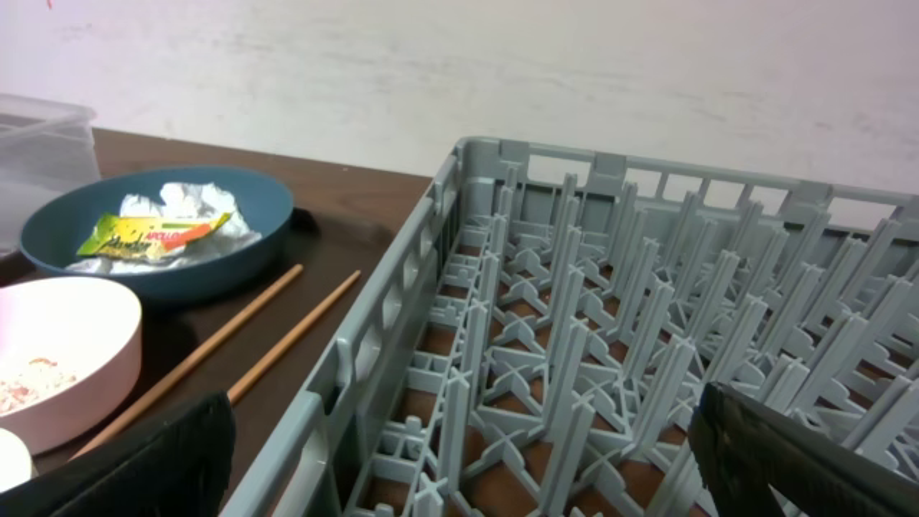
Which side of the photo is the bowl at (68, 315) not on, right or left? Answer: right
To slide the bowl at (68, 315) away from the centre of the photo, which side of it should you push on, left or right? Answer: right
